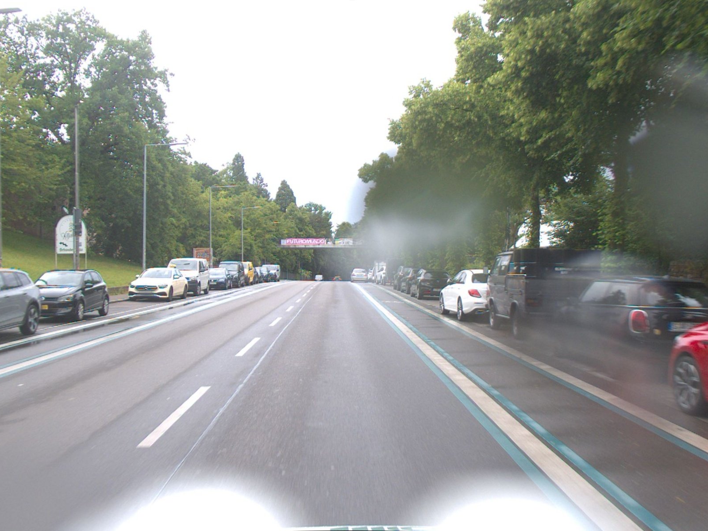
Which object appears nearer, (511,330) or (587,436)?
(587,436)

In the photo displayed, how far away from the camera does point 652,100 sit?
19.7m

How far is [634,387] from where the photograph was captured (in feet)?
30.2

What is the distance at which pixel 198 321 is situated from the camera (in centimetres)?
1954

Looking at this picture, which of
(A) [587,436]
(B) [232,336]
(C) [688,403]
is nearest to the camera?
(A) [587,436]

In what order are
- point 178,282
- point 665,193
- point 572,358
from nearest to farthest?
point 572,358, point 665,193, point 178,282

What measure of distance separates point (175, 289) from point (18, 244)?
21.6 m

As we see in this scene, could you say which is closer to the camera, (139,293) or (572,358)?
(572,358)

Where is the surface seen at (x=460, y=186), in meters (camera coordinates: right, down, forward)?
(5.29, -3.76, 35.51)

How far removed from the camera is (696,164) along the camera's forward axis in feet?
81.7

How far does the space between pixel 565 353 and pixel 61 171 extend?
4515 centimetres

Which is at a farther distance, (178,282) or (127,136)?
(127,136)

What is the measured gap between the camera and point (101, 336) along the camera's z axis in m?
15.8

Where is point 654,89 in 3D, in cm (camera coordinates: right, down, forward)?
(791, -443, 1885)

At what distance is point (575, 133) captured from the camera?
21783mm

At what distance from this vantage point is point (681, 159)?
24.7 m

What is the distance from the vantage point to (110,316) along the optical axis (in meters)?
22.3

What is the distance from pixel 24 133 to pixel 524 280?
127 feet

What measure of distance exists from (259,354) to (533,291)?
629 centimetres

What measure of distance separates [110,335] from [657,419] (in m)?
11.9

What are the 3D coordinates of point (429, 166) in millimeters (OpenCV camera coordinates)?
(4427, -5597, 42250)

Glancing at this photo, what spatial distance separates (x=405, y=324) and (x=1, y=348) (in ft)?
30.9

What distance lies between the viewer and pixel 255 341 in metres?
13.8
